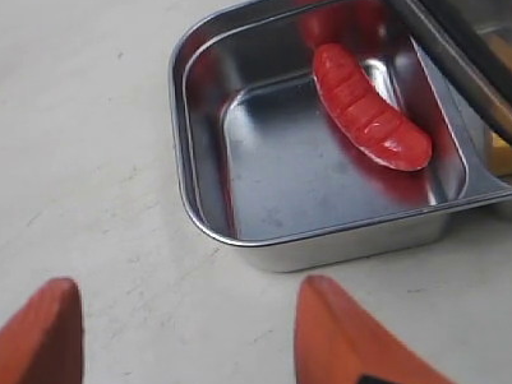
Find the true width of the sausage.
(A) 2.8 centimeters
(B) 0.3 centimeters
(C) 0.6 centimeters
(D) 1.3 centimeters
A

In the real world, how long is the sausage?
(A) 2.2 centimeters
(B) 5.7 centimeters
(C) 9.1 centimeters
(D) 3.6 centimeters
C

